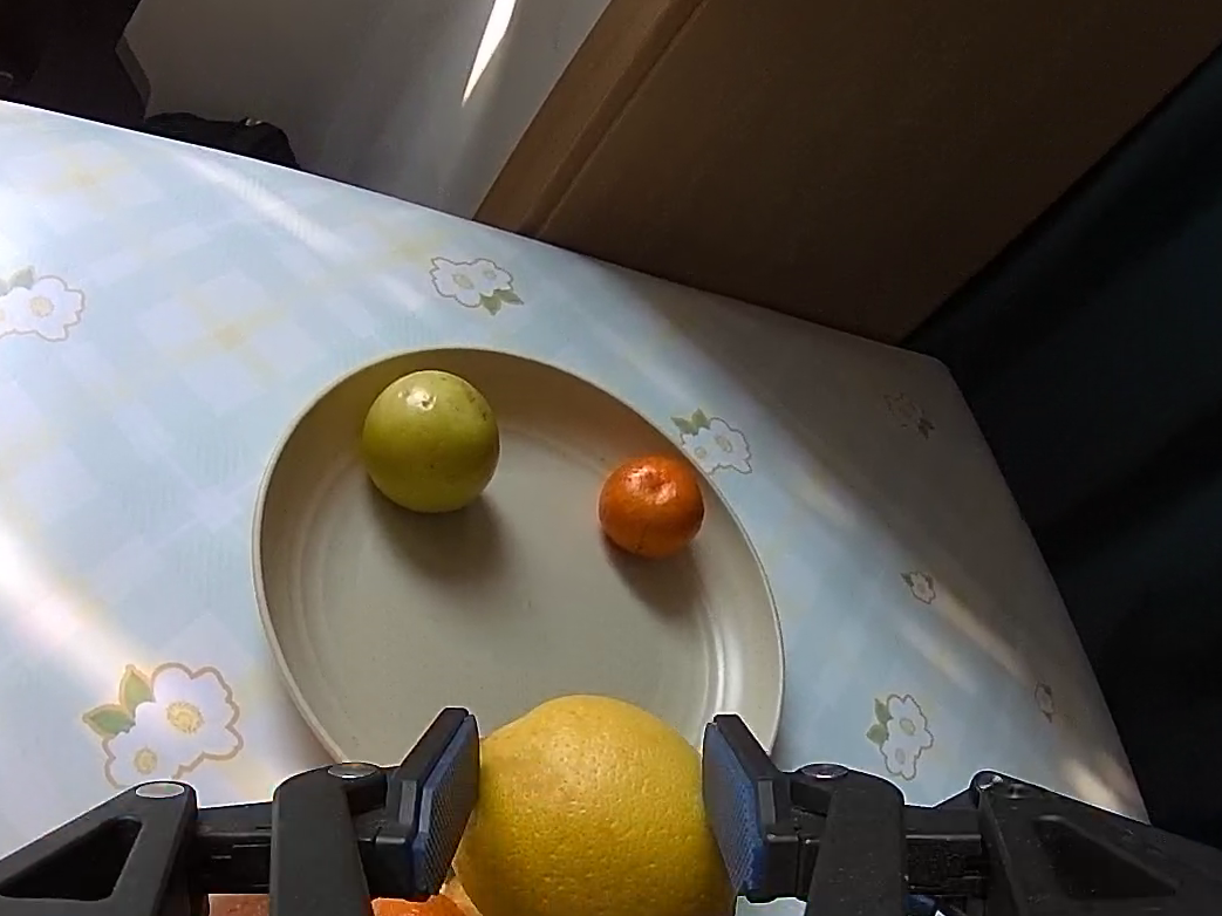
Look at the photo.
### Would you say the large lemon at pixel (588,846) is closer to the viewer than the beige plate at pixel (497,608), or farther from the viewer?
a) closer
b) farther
a)

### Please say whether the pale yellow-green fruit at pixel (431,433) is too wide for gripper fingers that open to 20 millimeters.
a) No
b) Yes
b)

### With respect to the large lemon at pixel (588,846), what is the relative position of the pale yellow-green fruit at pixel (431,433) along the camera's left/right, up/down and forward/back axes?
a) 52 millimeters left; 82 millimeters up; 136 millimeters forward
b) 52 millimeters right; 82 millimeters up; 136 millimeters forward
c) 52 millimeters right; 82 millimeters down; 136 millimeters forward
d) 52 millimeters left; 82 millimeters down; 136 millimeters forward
a)

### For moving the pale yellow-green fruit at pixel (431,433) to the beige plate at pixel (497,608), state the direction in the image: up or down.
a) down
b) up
a)

